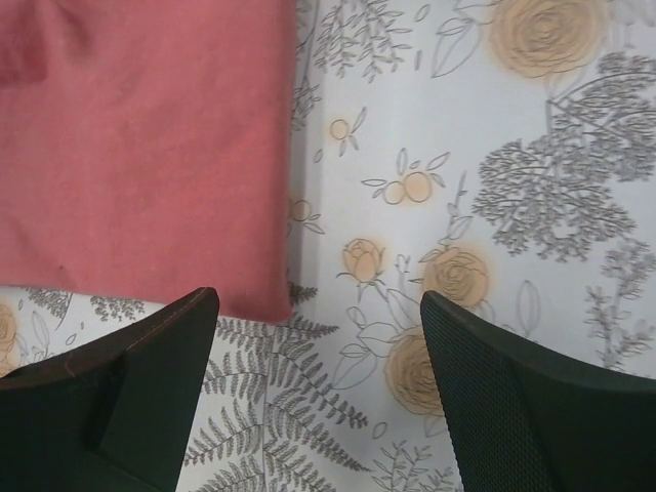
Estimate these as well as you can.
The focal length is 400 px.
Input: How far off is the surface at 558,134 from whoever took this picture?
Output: 0.155 m
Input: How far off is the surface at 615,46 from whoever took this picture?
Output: 0.149 m
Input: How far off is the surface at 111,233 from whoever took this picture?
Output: 0.187 m
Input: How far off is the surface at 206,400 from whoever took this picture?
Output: 0.198 m
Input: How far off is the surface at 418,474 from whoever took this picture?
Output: 0.177 m
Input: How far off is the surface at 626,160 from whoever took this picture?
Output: 0.150 m
